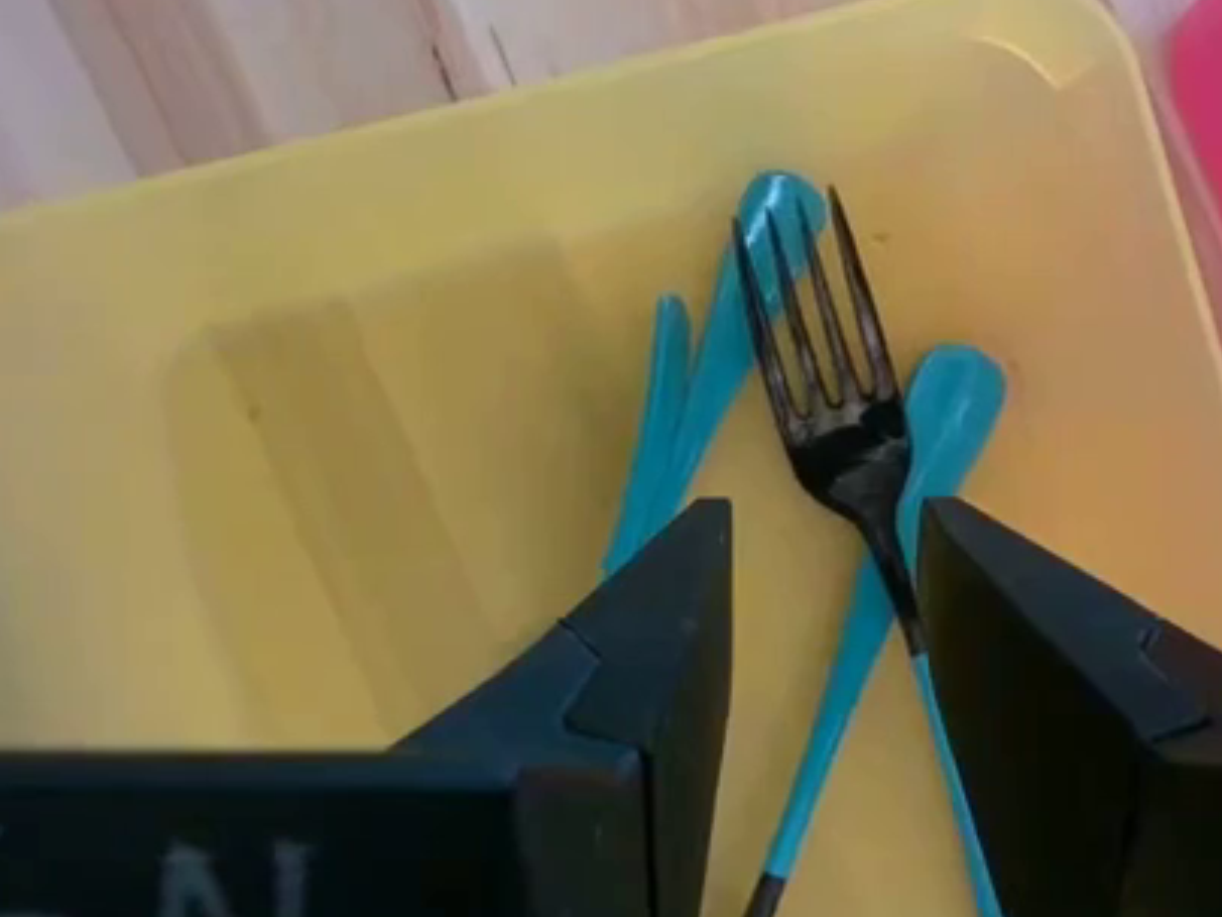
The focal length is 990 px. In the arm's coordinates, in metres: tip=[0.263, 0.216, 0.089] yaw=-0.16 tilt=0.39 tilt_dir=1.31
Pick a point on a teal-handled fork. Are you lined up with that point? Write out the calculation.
Teal-handled fork: at (821, 388)
Going straight down, the gripper lands at: (787, 485)
Offset right in the image ~ 0.007 m
Offset up in the image ~ 0.020 m
Image right, in the arm's axes = (cos(yaw), sin(yaw)) = (cos(-0.16), sin(-0.16)) = (0.987, -0.159)
Image up, in the arm's axes = (-sin(yaw), cos(yaw)) = (0.159, 0.987)
Move = offset right * image right + offset up * image up = 0.007 * (0.987, -0.159) + 0.020 * (0.159, 0.987) = (0.010, 0.019) m
New position = tip + move = (0.263, 0.216) + (0.010, 0.019) = (0.273, 0.235) m
Distance to move = sqrt(0.010**2 + 0.019**2) = 0.021 m
Lined up (within 0.02 m)? 0.021 >= 0.02, so no
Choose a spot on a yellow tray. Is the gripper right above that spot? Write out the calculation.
Yellow tray: at (155, 449)
Going straight down, the gripper lands at: (787, 485)
Offset right in the image ~ -0.125 m
Offset up in the image ~ 0.008 m
Image right, in the arm's axes = (cos(yaw), sin(yaw)) = (cos(-0.16), sin(-0.16)) = (0.987, -0.159)
Image up, in the arm's axes = (-sin(yaw), cos(yaw)) = (0.159, 0.987)
Move = offset right * image right + offset up * image up = -0.125 * (0.987, -0.159) + 0.008 * (0.159, 0.987) = (-0.122, 0.028) m
New position = tip + move = (0.263, 0.216) + (-0.122, 0.028) = (0.141, 0.244) m
Distance to move = sqrt((-0.122)**2 + 0.028**2) = 0.125 m
Lined up (within 0.02 m)? 0.125 >= 0.02, so no
